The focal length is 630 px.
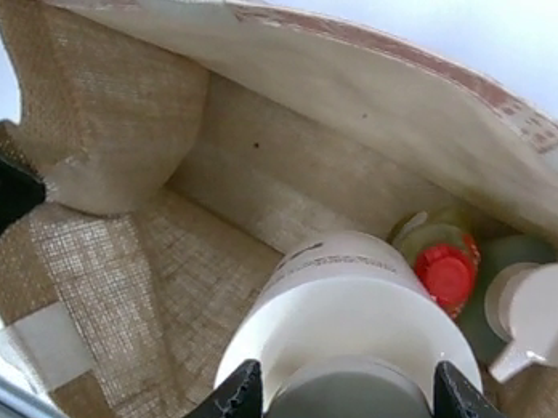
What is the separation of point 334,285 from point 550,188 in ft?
0.563

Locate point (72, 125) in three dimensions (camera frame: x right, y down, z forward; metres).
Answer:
(-0.092, -0.037, 0.304)

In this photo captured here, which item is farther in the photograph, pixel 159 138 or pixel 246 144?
pixel 246 144

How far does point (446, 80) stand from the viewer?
0.260 m

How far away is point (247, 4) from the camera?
0.841ft

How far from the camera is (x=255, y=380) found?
128mm

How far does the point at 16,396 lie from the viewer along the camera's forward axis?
0.519 m

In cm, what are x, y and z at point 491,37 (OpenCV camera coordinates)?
(16.6, -13.4, 48.7)

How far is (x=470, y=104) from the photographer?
266 mm

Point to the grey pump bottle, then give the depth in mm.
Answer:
(545, 311), 277 mm

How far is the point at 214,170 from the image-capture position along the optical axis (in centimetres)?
50.8

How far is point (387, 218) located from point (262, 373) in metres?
0.358

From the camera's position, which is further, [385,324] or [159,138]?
[159,138]

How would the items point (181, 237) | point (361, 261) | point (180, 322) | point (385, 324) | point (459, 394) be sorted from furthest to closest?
point (181, 237)
point (180, 322)
point (361, 261)
point (385, 324)
point (459, 394)

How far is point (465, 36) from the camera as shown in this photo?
0.490 metres

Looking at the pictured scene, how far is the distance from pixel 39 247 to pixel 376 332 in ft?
0.754

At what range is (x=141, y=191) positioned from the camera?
1.210 feet

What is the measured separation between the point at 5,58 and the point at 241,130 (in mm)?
193

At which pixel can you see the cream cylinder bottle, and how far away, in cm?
(334, 300), 14.8 cm
